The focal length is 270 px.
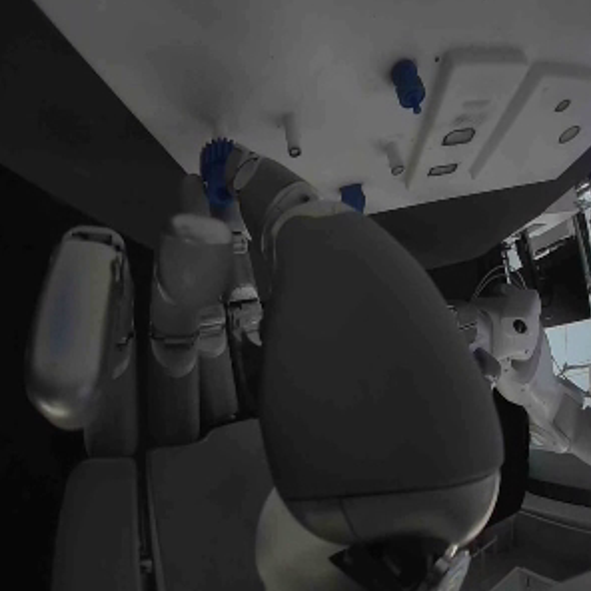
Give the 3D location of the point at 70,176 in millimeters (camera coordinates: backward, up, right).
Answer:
(-138, 63, -157)

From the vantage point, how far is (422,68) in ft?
0.355

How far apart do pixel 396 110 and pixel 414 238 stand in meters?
0.267

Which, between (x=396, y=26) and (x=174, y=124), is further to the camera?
(x=174, y=124)

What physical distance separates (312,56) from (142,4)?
0.073m

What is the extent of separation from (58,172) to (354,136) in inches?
7.98

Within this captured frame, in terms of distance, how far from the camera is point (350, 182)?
0.675ft

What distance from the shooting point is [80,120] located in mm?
103

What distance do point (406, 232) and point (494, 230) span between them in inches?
8.26

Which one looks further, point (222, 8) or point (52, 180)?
point (52, 180)

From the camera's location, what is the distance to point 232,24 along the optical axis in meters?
0.080

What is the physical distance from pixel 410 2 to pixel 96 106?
0.154m

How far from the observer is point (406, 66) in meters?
0.104

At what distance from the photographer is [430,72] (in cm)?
11.1

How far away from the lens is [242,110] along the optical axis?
0.122m

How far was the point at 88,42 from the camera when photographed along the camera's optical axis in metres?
0.067

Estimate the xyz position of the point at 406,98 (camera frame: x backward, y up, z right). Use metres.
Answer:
(-0.108, 0.074, 0.055)

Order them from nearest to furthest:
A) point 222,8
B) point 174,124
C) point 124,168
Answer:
1. point 222,8
2. point 174,124
3. point 124,168

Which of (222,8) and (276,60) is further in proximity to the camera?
(276,60)

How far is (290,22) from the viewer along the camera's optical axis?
84 millimetres

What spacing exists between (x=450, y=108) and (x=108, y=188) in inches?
9.21

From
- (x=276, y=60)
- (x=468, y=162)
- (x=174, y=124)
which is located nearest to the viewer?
(x=276, y=60)

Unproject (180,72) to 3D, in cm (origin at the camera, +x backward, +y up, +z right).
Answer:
(-9.4, 7.8, -5.0)
